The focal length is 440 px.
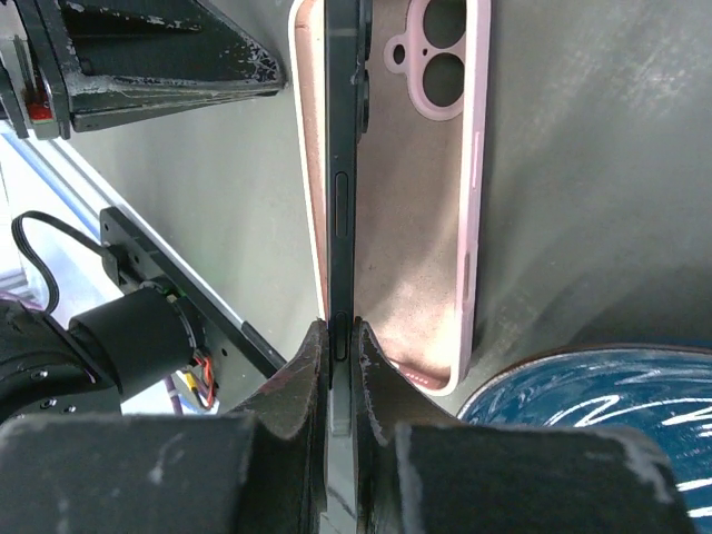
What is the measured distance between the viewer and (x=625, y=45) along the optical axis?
0.111 m

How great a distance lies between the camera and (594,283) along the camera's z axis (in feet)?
0.449

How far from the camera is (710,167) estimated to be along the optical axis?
0.109m

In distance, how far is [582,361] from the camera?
0.118 metres

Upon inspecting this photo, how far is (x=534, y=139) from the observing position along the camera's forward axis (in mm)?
132

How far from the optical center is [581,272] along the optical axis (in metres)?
0.138

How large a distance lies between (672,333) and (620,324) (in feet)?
0.045

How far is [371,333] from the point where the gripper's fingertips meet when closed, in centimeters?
2.0

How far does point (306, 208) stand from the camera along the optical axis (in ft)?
0.668

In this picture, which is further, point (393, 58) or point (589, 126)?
point (393, 58)

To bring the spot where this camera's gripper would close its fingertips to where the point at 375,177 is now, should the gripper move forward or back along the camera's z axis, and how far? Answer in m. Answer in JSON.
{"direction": "forward", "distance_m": 0.024}

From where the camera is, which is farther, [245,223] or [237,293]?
[237,293]

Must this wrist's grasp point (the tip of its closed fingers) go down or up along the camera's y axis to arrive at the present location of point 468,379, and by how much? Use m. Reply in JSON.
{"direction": "down", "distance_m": 0.026}

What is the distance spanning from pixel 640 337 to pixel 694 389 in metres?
0.031

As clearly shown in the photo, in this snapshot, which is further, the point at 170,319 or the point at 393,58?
the point at 170,319

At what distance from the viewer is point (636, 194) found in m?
0.121

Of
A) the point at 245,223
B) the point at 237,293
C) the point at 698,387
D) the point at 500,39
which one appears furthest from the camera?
the point at 237,293

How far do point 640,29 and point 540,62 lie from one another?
0.024 meters

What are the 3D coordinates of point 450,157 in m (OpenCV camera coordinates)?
(0.033, -0.039, 0.151)

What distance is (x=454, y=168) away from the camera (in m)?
0.152

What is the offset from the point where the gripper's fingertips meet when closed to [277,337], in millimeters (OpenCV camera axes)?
(-43, 20, 110)

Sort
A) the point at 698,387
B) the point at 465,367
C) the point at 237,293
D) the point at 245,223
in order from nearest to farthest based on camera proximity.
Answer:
1. the point at 698,387
2. the point at 465,367
3. the point at 245,223
4. the point at 237,293

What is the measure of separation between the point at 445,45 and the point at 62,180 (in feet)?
1.215

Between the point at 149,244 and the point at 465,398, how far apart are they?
0.793ft

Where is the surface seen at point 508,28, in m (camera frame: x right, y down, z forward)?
(0.044, -0.070, 0.125)

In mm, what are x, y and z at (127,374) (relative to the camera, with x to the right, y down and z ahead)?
(-136, 62, 258)

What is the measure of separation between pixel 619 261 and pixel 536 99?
5.5 cm
